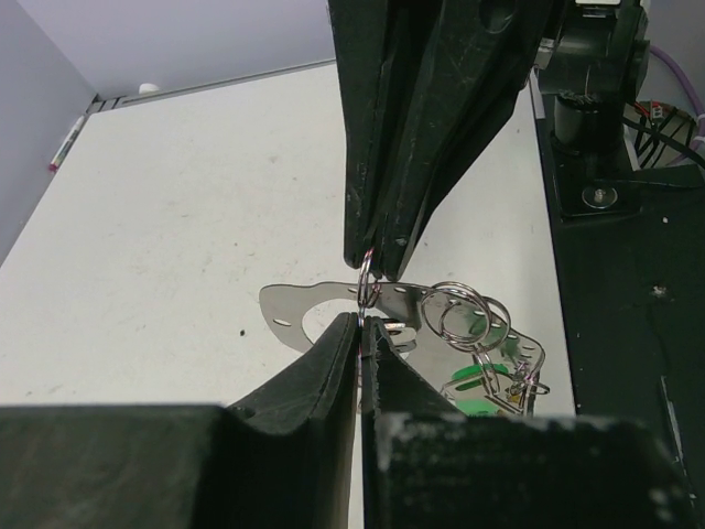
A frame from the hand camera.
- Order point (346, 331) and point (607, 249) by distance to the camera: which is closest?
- Point (346, 331).
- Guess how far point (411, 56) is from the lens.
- 12.8 centimeters.
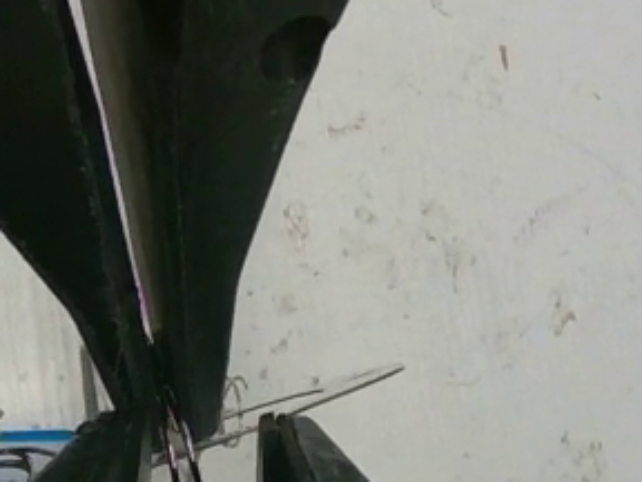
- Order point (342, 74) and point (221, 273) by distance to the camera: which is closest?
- Point (221, 273).
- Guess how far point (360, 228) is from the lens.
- 42.3 centimeters.
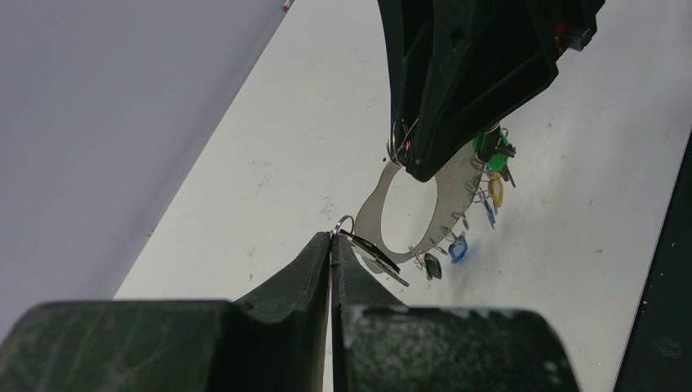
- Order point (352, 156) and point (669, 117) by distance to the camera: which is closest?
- Point (669, 117).
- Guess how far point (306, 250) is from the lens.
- 12.0 centimeters.
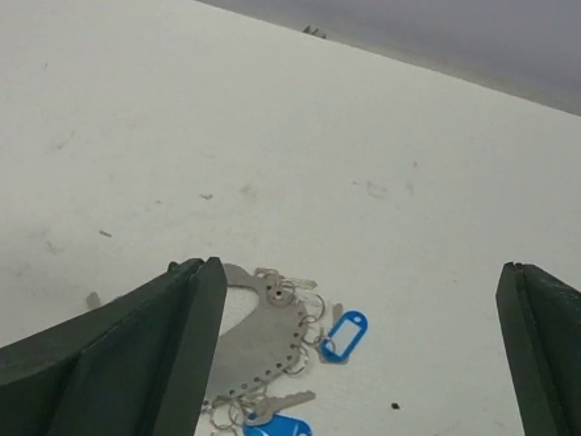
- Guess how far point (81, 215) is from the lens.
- 53.7 centimeters.
